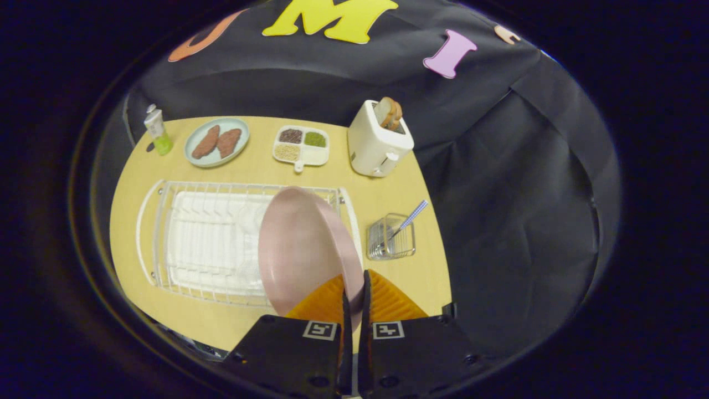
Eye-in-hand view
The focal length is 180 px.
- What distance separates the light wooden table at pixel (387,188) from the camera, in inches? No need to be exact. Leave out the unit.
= 22
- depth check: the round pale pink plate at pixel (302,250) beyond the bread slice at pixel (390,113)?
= no
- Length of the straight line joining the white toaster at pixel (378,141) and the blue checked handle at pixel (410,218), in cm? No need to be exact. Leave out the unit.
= 22
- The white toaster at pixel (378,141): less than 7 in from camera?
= no
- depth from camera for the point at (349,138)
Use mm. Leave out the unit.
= 536
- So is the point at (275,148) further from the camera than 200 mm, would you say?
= yes
